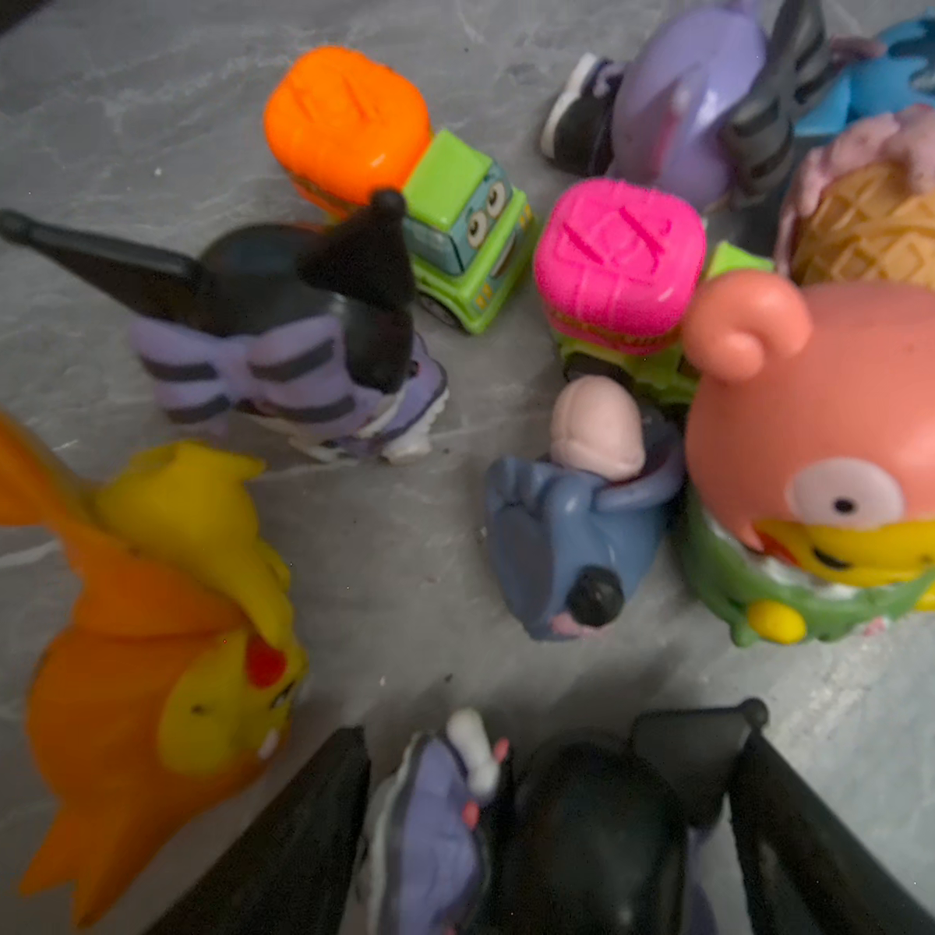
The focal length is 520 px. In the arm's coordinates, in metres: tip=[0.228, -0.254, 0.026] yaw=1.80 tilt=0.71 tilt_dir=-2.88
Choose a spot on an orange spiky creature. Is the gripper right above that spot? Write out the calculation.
Orange spiky creature: at (172, 667)
Going straight down, the gripper lands at: (543, 741)
Gap right in the picture ≈ -0.052 m
Gap up in the picture ≈ 0.018 m
Picture right, in the arm's axes = (cos(yaw), sin(yaw)) = (cos(1.80), sin(1.80)) = (-0.227, 0.974)
Picture up, in the arm's axes = (-sin(yaw), cos(yaw)) = (-0.974, -0.227)
Move = gap right * picture right + gap up * picture up = -0.052 * (-0.227, 0.974) + 0.018 * (-0.974, -0.227) = (-0.006, -0.055) m
Goal = tip + move = (0.228, -0.254) + (-0.006, -0.055) = (0.222, -0.309) m
Length of the move = sqrt((-0.006)^2 + (-0.055)^2) = 0.055 m
Lined up (within 0.02 m)? 0.055 >= 0.02, so no
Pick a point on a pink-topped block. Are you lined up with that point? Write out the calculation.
Pink-topped block: at (619, 255)
Going straight down, the gripper lands at: (543, 741)
Gap right in the picture ≈ 0.015 m
Gap up in the picture ≈ 0.081 m
Picture right, in the arm's axes = (cos(yaw), sin(yaw)) = (cos(1.80), sin(1.80)) = (-0.227, 0.974)
Picture up, in the arm's axes = (-sin(yaw), cos(yaw)) = (-0.974, -0.227)
Move = gap right * picture right + gap up * picture up = 0.015 * (-0.227, 0.974) + 0.081 * (-0.974, -0.227) = (-0.082, -0.004) m
Goal = tip + move = (0.228, -0.254) + (-0.082, -0.004) = (0.146, -0.258) m
Length of the move = sqrt((-0.082)^2 + (-0.004)^2) = 0.082 m
Lined up (within 0.02 m)? 0.082 >= 0.02, so no
